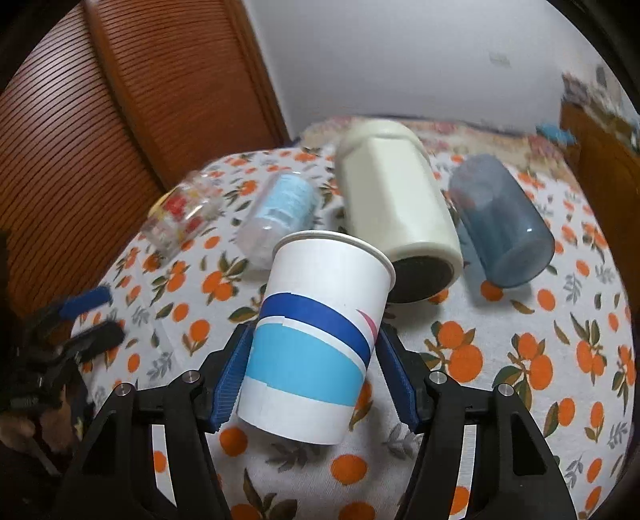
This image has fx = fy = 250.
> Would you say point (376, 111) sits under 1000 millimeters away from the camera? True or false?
False
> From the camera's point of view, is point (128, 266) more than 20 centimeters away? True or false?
True
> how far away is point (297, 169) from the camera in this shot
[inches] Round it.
Close to 13 inches.
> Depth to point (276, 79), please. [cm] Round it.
Looks like 174 centimeters.
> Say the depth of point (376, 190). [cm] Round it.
The depth is 14 centimeters.
